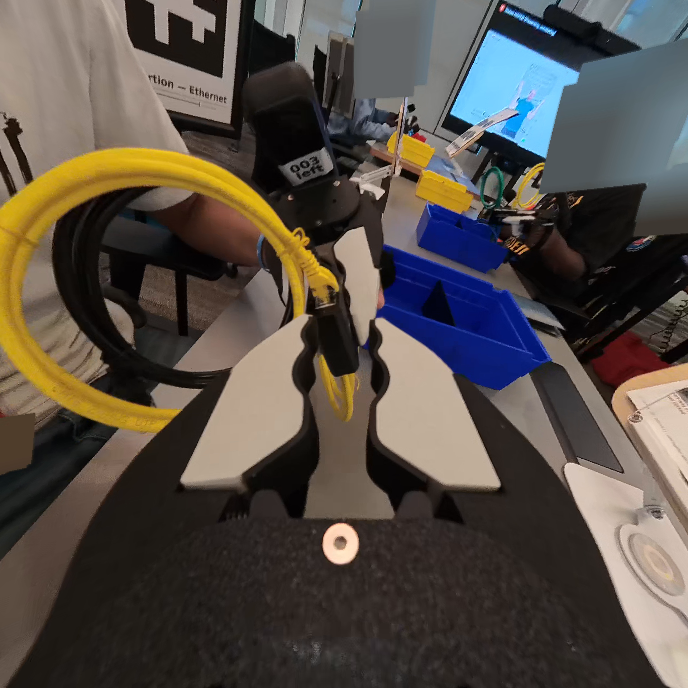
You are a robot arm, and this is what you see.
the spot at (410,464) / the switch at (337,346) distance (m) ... 0.116
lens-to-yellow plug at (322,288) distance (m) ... 0.170
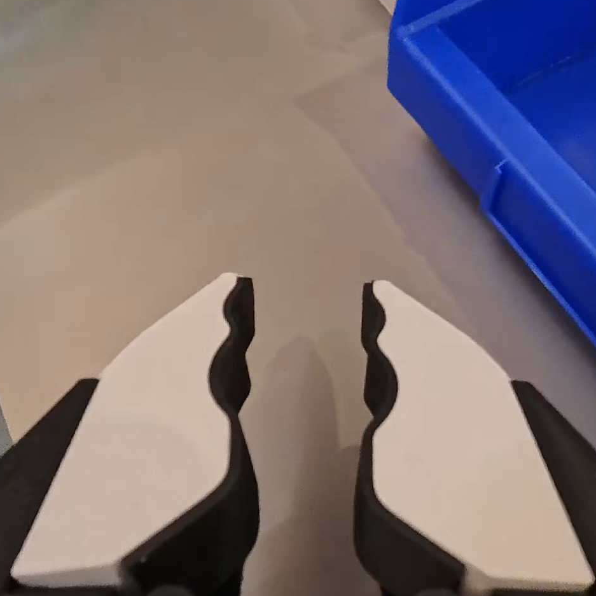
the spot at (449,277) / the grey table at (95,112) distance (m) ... 0.176
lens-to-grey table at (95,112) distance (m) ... 0.243
